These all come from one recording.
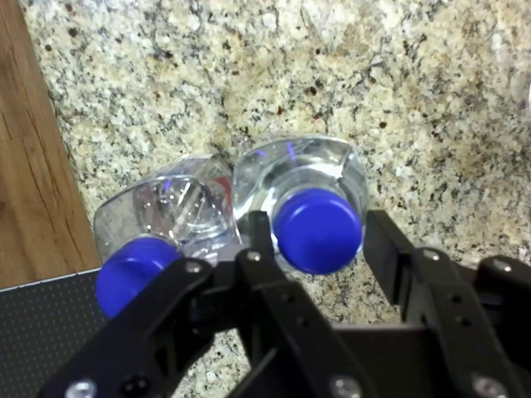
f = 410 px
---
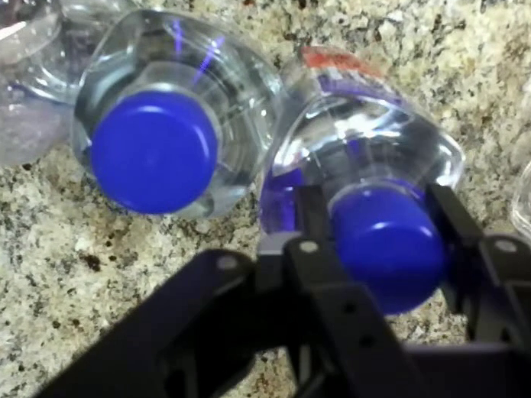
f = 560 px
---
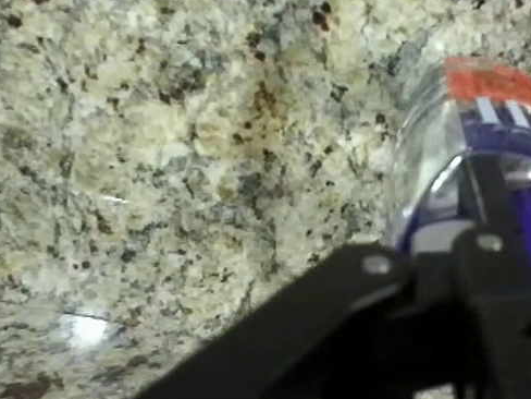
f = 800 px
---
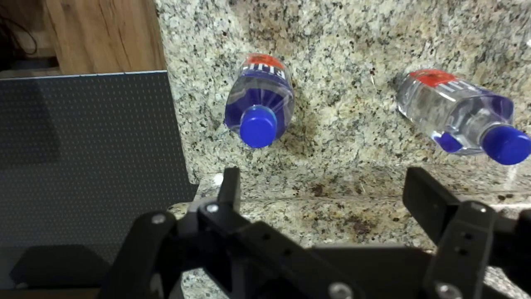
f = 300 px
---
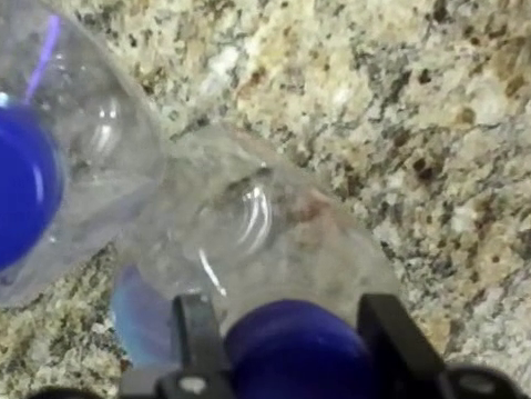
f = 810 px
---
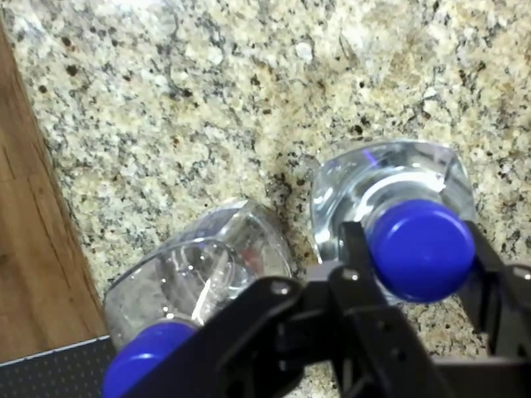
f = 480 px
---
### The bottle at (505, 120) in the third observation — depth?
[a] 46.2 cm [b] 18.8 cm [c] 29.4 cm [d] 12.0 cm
[b] 18.8 cm

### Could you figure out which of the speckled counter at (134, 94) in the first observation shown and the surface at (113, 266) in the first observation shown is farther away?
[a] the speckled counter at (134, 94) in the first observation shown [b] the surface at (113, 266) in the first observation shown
[a] the speckled counter at (134, 94) in the first observation shown

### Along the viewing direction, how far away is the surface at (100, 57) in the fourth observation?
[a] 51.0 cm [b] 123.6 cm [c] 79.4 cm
[b] 123.6 cm

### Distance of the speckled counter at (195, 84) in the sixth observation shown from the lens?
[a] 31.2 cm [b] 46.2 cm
[a] 31.2 cm

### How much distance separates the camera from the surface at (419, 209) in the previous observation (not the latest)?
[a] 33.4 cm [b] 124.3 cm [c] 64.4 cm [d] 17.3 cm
[a] 33.4 cm

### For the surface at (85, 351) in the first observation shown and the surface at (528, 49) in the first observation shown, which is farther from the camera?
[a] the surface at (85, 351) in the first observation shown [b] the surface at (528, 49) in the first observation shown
[b] the surface at (528, 49) in the first observation shown

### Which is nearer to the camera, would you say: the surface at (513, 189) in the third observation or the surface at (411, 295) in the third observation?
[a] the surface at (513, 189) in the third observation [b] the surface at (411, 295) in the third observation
[b] the surface at (411, 295) in the third observation

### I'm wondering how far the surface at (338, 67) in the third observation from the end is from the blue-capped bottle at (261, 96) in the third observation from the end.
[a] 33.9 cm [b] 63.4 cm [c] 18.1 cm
[c] 18.1 cm

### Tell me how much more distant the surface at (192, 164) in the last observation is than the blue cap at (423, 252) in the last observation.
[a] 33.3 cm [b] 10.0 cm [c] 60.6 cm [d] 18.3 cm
[d] 18.3 cm

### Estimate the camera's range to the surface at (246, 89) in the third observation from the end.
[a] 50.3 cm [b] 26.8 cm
[b] 26.8 cm

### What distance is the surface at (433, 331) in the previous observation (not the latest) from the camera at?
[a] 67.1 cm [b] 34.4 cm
[b] 34.4 cm

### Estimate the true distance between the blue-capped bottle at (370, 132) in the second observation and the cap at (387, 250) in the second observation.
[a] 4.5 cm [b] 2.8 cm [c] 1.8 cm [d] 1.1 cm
[a] 4.5 cm

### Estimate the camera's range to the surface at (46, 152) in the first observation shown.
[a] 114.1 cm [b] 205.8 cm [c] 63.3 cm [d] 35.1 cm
[a] 114.1 cm

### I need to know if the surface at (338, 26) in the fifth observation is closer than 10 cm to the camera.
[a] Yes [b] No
[b] No

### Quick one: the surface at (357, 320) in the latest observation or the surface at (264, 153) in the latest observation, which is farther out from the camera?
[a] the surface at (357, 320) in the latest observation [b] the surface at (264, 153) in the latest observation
[b] the surface at (264, 153) in the latest observation

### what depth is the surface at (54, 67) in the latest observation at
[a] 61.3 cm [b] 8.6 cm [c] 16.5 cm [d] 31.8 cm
[d] 31.8 cm

